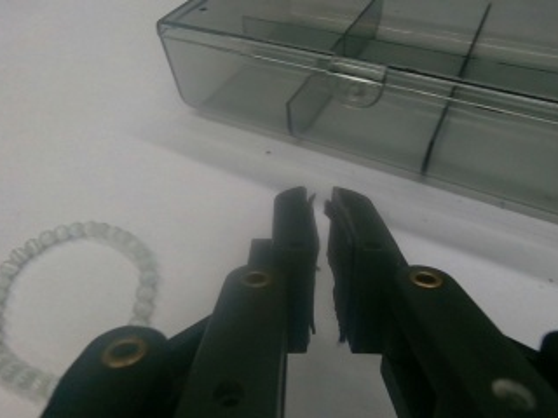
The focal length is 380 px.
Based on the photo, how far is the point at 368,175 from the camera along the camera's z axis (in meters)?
0.16

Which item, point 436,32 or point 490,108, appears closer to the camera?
point 490,108

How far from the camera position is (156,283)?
0.14 meters

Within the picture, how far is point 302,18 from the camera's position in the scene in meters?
0.25

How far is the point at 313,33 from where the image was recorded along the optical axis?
243mm

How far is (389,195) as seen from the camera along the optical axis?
15.4cm

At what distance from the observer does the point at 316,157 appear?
0.17 meters

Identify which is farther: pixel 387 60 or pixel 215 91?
pixel 387 60

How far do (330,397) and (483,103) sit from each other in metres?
0.10

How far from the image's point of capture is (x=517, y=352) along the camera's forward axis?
0.169 feet

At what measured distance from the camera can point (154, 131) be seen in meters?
0.19

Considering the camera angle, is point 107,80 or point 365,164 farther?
point 107,80

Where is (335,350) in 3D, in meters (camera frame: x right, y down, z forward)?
(0.018, 0.044, 0.117)

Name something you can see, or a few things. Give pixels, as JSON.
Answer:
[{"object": "bracelet", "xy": [79, 232]}]

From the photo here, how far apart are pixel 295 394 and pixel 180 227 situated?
77 mm

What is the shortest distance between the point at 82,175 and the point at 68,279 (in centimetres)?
5.6

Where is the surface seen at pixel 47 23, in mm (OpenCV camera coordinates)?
(-171, -138, 283)

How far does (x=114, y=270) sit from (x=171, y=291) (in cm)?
2.5
